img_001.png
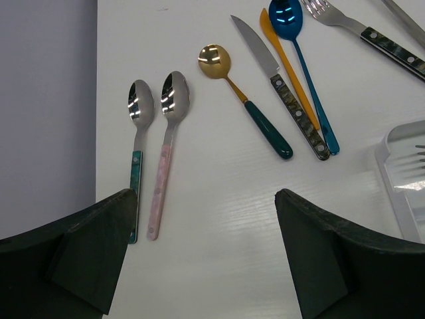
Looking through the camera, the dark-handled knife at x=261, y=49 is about 13.0 in away.
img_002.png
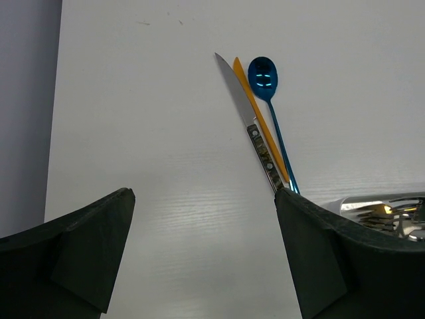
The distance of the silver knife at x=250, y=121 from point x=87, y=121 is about 8.5 in.
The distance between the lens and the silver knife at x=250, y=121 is 13.3 in.
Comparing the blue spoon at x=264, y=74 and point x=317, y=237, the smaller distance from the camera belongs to point x=317, y=237.
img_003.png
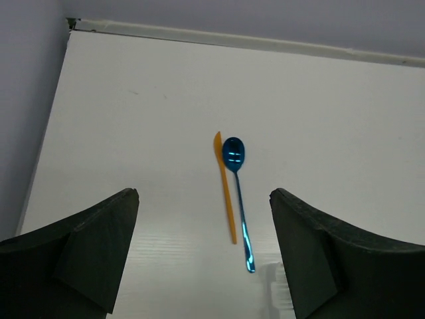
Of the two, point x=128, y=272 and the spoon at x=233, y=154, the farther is the spoon at x=233, y=154.
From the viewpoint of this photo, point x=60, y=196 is 14.6 in away.
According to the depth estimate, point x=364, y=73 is 22.1 in from the camera.
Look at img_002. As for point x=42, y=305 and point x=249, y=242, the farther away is point x=249, y=242.
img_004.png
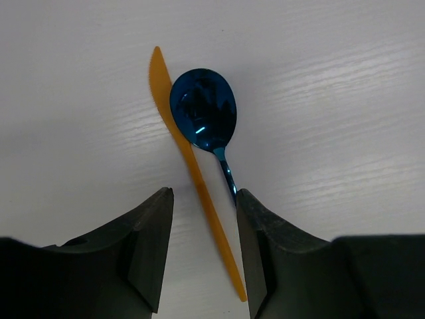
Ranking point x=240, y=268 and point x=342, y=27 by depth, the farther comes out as point x=240, y=268.
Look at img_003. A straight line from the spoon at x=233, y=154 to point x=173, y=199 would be 4.7 in long.
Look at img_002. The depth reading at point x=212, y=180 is 12.6 in.
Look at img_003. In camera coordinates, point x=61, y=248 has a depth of 3.0 in.
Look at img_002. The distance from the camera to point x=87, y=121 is 13.6 in.
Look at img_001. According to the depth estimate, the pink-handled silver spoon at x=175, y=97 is 12.8 in from the camera.
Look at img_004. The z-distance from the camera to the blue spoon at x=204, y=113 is 6.3 in.
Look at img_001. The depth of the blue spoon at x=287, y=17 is 12.3 in.
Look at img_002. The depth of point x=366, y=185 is 12.3 in.
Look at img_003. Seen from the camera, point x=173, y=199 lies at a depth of 15.6 in.
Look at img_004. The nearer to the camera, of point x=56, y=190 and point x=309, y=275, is point x=309, y=275.
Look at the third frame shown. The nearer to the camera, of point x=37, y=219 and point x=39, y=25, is point x=37, y=219.
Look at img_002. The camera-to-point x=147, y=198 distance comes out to 12.5 in.
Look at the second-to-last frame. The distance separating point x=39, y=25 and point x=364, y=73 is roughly 24.9 in.
